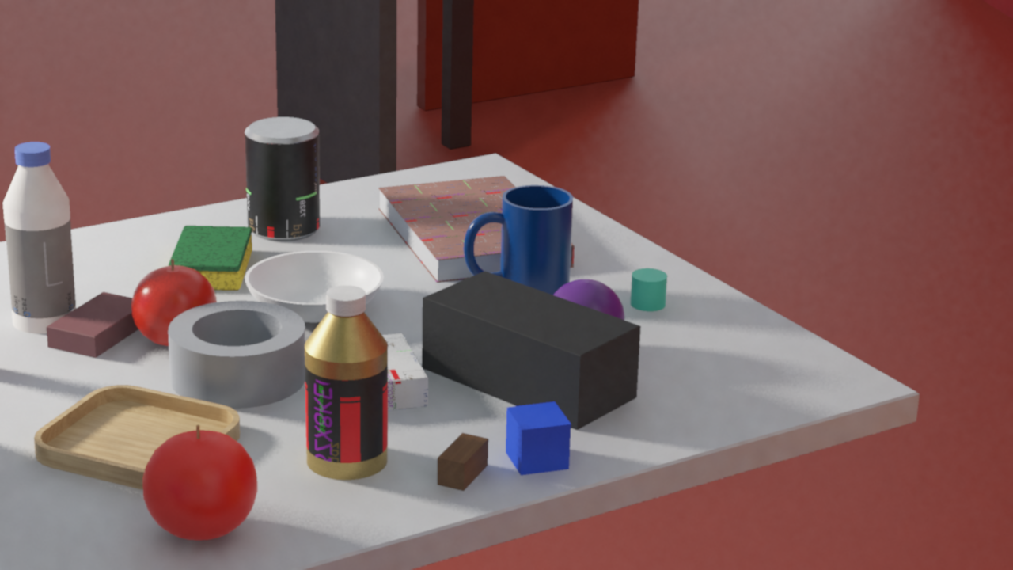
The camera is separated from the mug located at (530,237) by 1.8 meters.
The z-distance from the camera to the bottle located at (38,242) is 1.7 meters.
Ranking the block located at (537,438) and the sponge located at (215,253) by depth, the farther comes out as the sponge.
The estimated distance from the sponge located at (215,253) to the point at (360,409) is 0.4 meters.
